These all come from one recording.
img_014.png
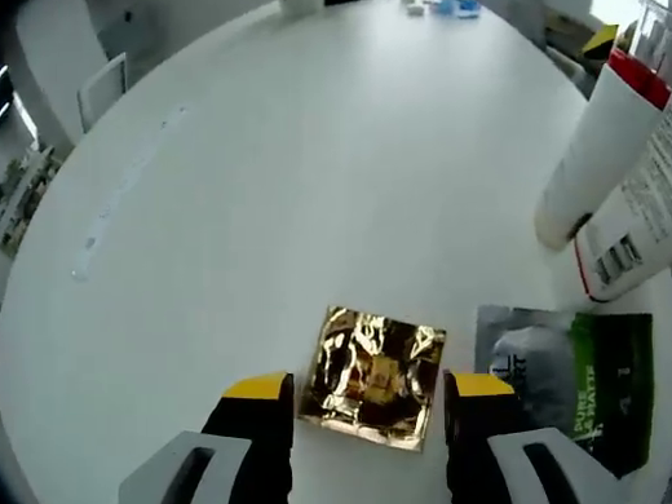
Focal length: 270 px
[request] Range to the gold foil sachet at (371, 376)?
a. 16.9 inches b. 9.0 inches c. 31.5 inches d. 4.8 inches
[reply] d
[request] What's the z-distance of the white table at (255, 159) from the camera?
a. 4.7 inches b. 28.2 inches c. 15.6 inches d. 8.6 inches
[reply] d
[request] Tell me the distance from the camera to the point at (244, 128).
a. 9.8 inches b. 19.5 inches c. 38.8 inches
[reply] a
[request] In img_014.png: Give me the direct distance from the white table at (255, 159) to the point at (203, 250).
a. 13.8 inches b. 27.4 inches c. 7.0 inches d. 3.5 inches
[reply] d
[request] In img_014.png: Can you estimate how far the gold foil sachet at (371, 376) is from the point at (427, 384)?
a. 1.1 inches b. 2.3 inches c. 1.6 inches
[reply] a
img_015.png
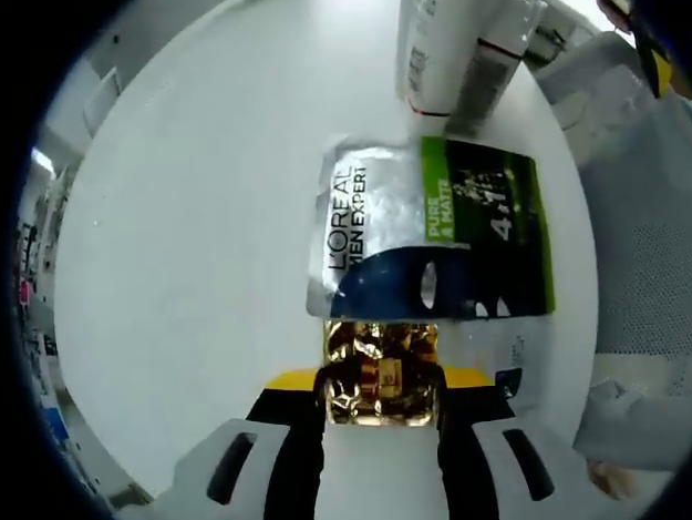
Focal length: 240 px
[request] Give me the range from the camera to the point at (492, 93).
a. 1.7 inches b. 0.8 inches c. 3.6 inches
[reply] c
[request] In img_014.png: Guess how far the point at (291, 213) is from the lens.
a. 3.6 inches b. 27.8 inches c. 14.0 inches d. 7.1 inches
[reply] d
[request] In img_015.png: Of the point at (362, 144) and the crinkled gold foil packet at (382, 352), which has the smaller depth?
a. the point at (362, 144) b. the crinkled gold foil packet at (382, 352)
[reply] b
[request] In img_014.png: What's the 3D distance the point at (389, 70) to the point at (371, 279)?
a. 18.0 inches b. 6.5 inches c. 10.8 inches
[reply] c
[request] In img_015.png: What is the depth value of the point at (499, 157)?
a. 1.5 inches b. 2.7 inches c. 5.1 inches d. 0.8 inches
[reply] c
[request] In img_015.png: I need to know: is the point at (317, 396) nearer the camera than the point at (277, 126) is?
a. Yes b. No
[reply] a
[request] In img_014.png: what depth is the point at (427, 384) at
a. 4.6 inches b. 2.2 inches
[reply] a
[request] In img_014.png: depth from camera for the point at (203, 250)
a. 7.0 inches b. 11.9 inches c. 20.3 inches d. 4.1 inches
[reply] a
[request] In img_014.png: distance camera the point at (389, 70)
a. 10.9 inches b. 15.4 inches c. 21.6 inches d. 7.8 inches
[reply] a
